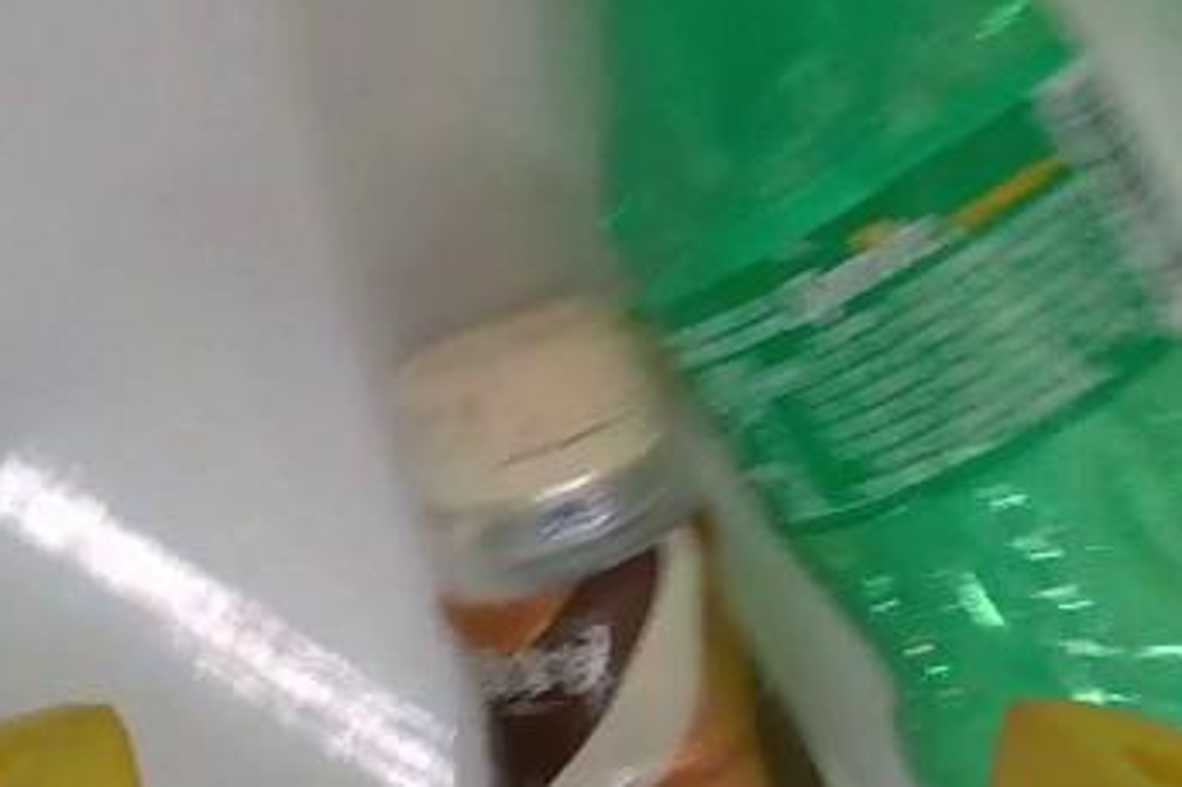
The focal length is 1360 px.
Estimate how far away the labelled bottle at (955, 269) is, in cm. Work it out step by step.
Actual size ≈ 5.3 cm
Opposite edges: (713, 413), (1142, 160)
Apparent size = √((1142 - 713)² + (413 - 160)²) = 498 px
Depth = focal length × actual size / apparent size = 1360 × 5.3 / 498 = 14.5 cm
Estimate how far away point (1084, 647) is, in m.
0.146
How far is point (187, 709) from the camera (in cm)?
19.0
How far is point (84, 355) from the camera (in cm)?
17.9
